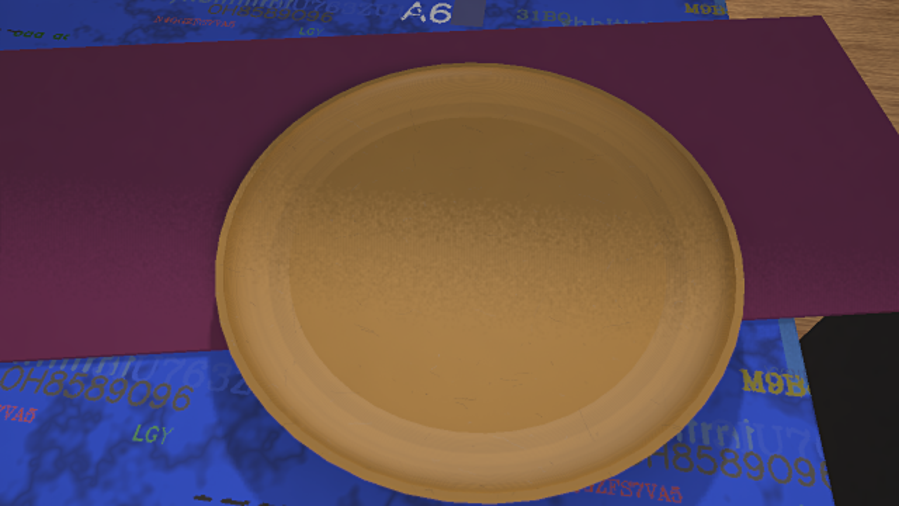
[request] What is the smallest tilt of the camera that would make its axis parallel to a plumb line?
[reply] roughly 34°
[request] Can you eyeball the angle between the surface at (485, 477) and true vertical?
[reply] roughly 63°
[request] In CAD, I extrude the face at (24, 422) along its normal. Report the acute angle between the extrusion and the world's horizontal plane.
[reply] roughly 90°
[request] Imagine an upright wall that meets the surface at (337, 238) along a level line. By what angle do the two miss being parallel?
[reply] roughly 90°
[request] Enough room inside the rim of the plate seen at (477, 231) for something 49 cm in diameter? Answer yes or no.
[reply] no
